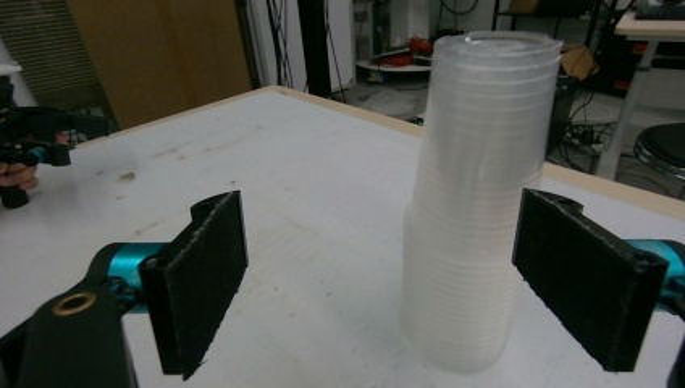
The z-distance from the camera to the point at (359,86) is 296.6 cm.
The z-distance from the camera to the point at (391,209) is 36.1 cm.
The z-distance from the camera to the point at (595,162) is 158.9 cm.
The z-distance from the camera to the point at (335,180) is 41.8 cm.
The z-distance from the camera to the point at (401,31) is 291.2 cm.
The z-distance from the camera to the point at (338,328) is 24.9 cm.
